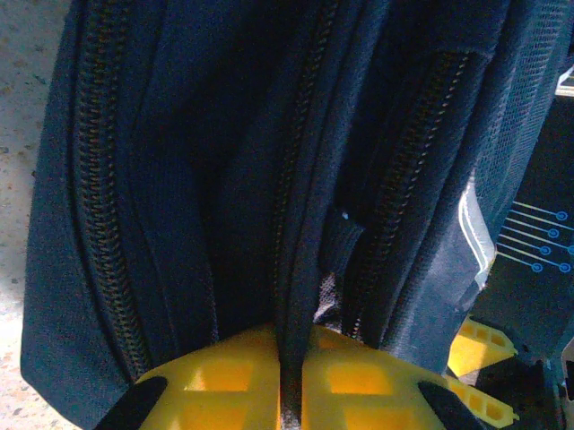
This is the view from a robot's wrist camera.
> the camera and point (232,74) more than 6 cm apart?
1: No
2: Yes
2
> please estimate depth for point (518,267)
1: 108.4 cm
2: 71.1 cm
2
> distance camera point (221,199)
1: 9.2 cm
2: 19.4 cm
1
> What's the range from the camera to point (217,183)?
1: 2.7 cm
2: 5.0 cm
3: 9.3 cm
3
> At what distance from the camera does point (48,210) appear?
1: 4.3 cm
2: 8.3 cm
2
